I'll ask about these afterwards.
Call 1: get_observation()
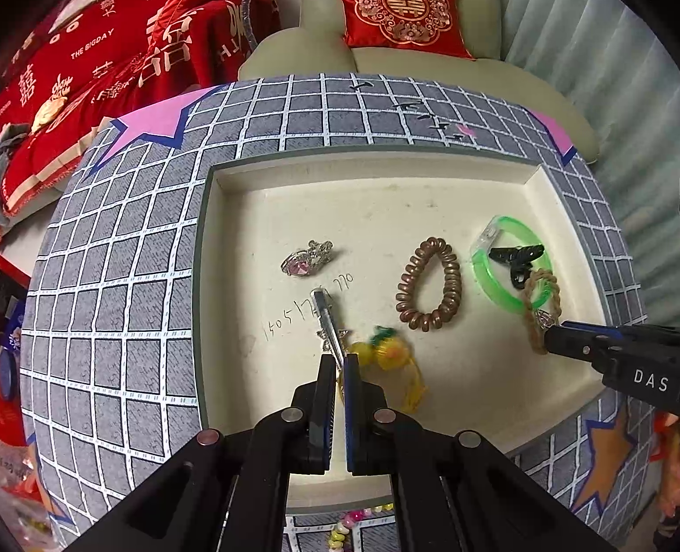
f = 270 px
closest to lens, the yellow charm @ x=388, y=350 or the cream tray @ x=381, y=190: the yellow charm
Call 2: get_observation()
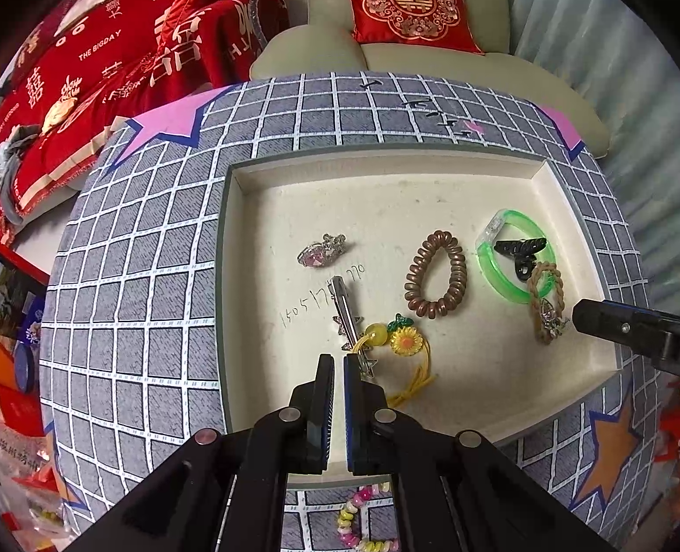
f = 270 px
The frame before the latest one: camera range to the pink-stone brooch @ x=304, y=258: 15.7 cm
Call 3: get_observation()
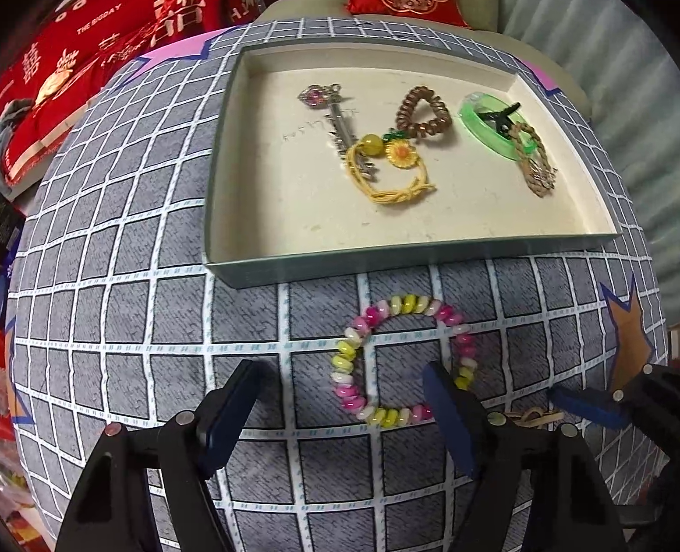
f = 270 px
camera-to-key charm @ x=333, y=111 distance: 15.9 cm
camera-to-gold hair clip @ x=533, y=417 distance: 11.5 cm
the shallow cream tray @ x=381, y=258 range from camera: 11.6 cm
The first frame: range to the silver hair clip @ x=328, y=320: 15.2 cm
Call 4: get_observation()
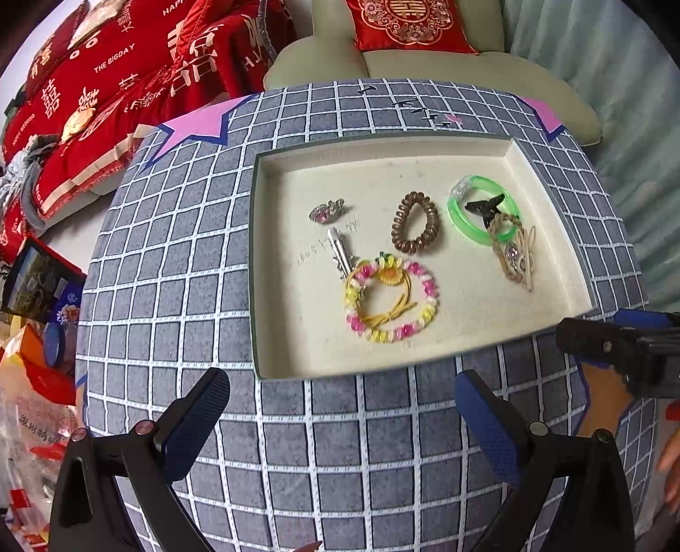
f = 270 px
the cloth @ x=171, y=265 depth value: 24.2 cm
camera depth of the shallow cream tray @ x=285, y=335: 20.4 cm
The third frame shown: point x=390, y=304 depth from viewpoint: 12.9 cm
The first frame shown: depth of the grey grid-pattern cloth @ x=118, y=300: 15.7 cm
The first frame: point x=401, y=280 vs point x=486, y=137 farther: point x=486, y=137
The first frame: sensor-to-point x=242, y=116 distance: 23.7 cm
